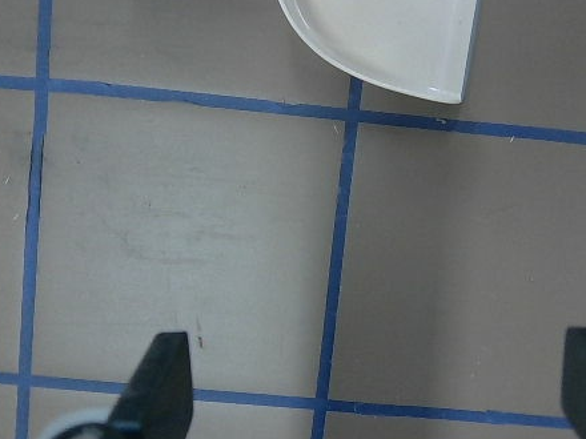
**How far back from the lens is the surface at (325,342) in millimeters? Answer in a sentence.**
The z-distance from the camera to the surface at (325,342) is 511 mm.

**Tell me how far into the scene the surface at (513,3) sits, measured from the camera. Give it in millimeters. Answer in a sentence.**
The depth of the surface at (513,3) is 462 mm.

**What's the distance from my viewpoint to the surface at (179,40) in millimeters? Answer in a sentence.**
The surface at (179,40) lies at roughly 475 mm from the camera.

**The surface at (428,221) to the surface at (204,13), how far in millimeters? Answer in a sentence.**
In the real scene, the surface at (428,221) and the surface at (204,13) are separated by 237 mm, point to point.

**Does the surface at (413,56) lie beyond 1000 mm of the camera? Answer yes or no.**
no

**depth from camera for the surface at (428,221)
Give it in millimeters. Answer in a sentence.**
From the lens, the surface at (428,221) is about 492 mm away.

